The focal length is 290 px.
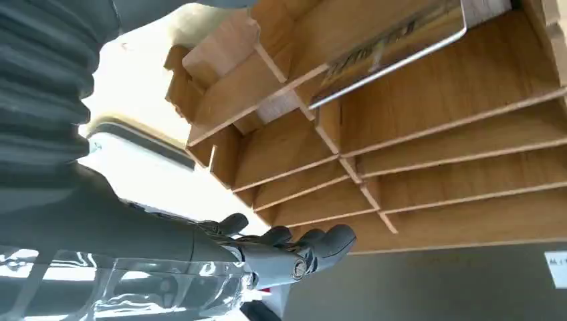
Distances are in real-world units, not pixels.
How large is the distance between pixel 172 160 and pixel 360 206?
0.891 feet

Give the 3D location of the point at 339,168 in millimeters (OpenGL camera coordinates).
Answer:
(36, -4, -189)

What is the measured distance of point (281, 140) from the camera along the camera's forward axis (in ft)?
0.714

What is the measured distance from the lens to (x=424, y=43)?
0.282 ft

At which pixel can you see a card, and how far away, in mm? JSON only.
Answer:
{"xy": [392, 47], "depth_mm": 101}

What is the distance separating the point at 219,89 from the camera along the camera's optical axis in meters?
0.215

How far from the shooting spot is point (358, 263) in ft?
1.119

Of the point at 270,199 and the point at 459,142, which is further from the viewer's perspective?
the point at 270,199

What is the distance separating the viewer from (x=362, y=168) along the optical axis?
0.577 feet

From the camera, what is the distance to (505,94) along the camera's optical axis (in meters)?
0.122

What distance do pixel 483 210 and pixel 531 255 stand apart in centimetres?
11.9

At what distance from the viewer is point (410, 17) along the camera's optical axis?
110 millimetres

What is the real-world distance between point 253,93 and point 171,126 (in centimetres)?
20.5

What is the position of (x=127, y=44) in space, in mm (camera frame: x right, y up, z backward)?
(-131, 99, -241)

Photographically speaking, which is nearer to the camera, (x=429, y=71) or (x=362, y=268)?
(x=429, y=71)

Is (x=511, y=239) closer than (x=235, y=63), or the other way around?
(x=511, y=239)

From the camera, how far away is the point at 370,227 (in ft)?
0.725

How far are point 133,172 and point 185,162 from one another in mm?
74
